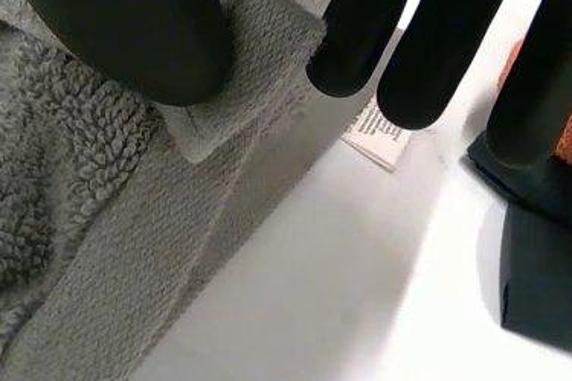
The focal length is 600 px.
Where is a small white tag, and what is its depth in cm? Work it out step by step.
Position in the image: (372, 134)
Endpoints: (358, 118), (400, 153)
Apparent span = sqrt((400 - 358)**2 + (153 - 118)**2) = 55 px
Physical span ~ 2.3 cm
Depth = focal length * physical span / apparent span = 600 * 2.3 / 55 = 25.1 cm
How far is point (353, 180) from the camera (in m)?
0.229
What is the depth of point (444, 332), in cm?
20.3
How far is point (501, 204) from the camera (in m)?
0.265
